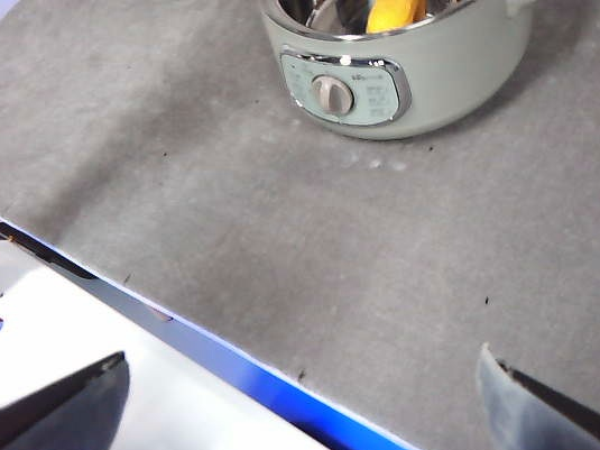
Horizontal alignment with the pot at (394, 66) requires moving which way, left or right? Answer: right
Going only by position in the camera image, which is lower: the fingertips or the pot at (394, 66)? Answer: the fingertips
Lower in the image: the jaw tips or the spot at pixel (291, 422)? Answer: the spot at pixel (291, 422)
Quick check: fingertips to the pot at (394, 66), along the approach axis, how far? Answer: approximately 31.2cm
